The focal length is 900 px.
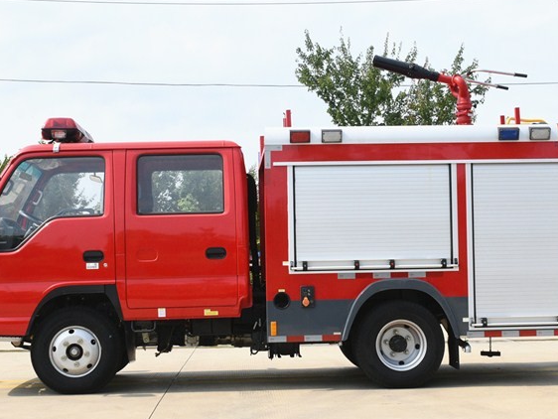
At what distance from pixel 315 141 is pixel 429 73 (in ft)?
8.55

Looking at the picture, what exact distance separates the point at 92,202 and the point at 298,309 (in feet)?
8.27

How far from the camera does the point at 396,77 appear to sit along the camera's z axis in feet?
82.4

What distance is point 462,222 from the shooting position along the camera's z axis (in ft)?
32.4

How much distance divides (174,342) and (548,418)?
4177 millimetres

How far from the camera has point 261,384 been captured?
10626 mm

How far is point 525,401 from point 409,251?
6.51ft

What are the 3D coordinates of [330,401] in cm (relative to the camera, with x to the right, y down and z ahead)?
(53, 199, 928)

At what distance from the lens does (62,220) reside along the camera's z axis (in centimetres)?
968

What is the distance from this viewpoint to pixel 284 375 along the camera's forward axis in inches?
448

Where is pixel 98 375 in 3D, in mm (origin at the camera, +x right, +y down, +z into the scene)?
(-1969, 1817, 9792)

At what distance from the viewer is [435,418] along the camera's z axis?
8217 mm

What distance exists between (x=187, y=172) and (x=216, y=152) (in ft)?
1.28

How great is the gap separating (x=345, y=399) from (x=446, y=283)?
1706 mm

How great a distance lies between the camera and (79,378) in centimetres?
979

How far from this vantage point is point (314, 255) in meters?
9.81

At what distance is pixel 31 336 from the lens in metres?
9.83

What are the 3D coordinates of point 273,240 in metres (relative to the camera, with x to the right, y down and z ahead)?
(-0.06, 0.34, 9.80)
